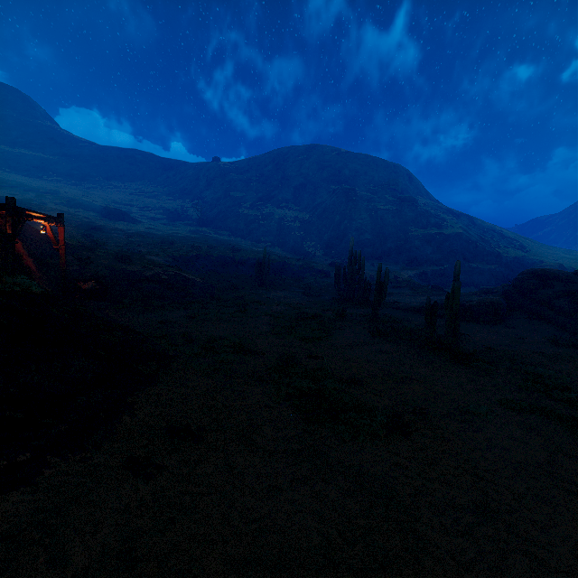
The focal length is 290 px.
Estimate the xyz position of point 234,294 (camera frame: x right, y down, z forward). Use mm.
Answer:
(-4369, 469, 23109)

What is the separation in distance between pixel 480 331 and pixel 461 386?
898 centimetres

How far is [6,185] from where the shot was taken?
195 feet

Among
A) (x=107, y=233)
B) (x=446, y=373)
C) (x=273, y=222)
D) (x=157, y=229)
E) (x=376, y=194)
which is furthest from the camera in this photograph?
(x=376, y=194)

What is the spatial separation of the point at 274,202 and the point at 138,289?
6528 cm

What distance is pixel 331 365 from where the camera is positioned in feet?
33.2

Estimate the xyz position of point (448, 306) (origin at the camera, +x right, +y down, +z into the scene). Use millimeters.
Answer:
(6696, 740, 12141)

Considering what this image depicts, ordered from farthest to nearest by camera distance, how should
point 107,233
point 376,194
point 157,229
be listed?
1. point 376,194
2. point 157,229
3. point 107,233

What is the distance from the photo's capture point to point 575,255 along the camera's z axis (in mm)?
76062

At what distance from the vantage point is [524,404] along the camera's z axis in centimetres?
784

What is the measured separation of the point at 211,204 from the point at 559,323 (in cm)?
7629

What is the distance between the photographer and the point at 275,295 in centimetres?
2512

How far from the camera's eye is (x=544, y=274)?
2145cm

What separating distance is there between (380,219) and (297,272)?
31.5 meters

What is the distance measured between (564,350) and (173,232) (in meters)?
54.6

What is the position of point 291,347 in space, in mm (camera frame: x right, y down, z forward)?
(93, 2403, 11922)

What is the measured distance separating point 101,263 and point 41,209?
38.7 meters

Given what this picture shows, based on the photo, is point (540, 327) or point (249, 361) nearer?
point (249, 361)

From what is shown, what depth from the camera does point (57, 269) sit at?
16.6m

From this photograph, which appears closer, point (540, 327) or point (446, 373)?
point (446, 373)

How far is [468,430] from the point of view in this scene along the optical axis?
6598mm

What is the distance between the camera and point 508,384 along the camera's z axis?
9.31 m

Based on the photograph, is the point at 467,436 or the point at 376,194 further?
the point at 376,194
